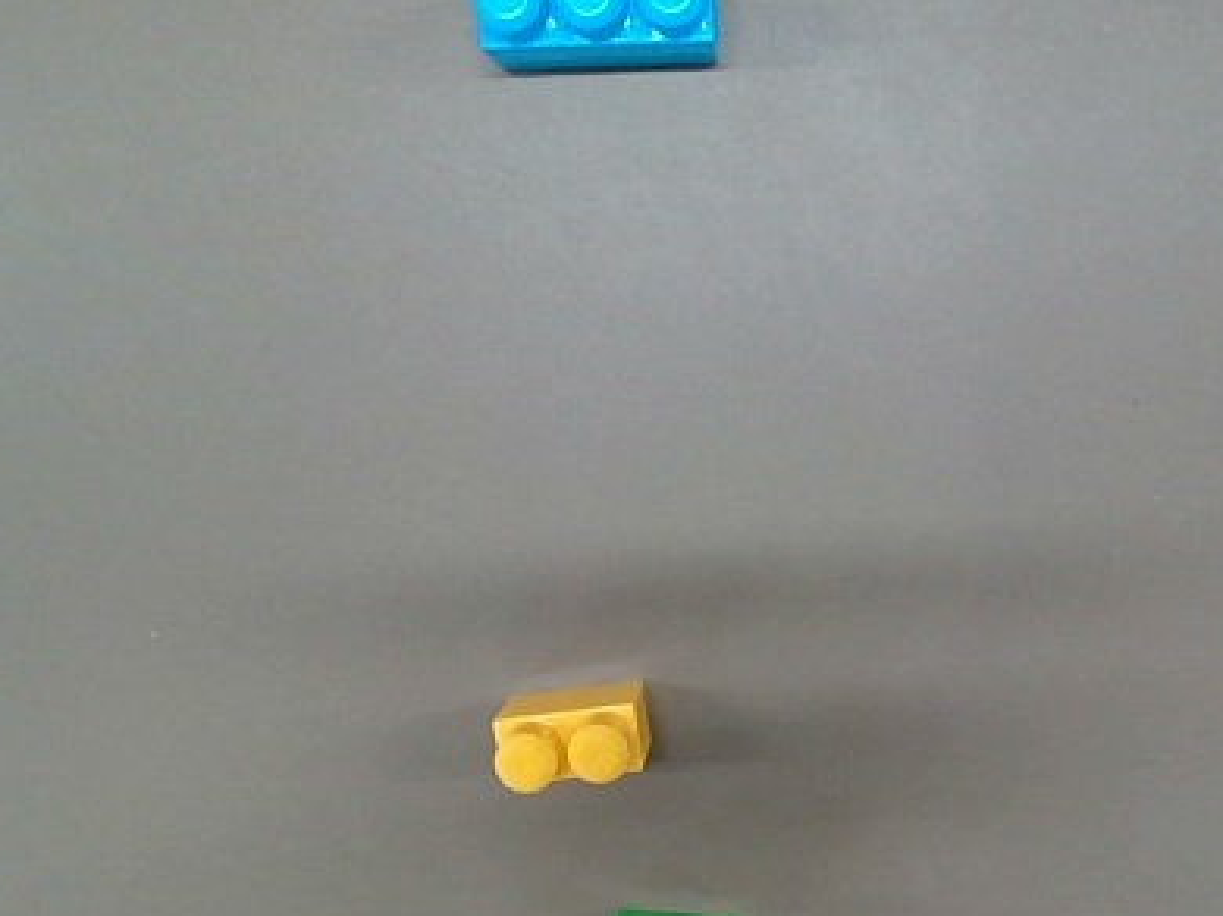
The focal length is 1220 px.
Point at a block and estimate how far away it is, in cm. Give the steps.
Location: (587, 14)
Endpoints: (478, 18), (716, 8)
Apparent size = √((716 - 478)² + (18 - 8)²) = 238 px
Physical size ≈ 9.3 cm
Depth = focal length · physical size / apparent size = 1220 · 9.3 / 238 = 47.7 cm
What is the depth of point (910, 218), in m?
0.527
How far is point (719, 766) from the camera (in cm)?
56.7
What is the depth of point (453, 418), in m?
0.541
